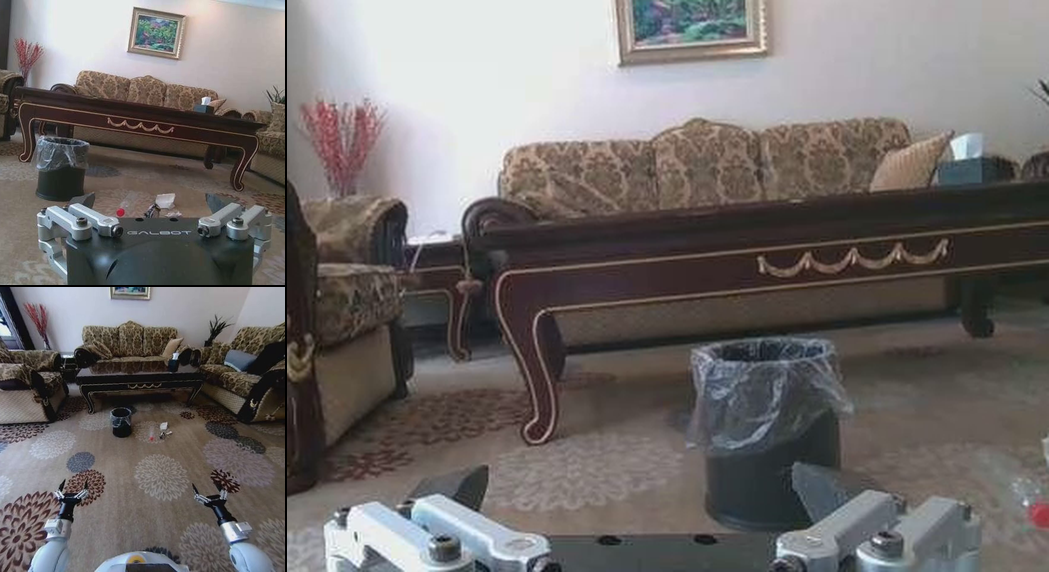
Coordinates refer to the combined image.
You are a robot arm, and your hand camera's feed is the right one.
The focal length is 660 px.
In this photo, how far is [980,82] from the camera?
3.803m

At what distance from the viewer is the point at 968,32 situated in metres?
3.781

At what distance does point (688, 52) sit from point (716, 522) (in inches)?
118.07

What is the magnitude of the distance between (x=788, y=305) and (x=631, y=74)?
1599 mm

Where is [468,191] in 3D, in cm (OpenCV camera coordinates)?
(-105.6, -49.3, 343.1)

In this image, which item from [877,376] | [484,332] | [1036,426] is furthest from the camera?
[484,332]

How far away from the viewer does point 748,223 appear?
60.30 inches

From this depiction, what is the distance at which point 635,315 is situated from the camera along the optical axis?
8.621 ft

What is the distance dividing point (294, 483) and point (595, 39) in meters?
2.827

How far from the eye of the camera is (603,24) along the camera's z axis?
3.496 m

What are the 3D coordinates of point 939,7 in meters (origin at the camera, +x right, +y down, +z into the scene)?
(1.437, -1.483, 3.751)

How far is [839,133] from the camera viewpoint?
340.0cm

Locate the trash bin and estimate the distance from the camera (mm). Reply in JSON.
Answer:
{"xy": [768, 431], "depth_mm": 967}

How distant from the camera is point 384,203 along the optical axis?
6.565 feet

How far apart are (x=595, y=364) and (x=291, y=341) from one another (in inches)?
51.20

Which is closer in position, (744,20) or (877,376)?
(877,376)

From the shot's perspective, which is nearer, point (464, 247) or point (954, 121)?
point (464, 247)

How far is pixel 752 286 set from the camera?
1495 millimetres
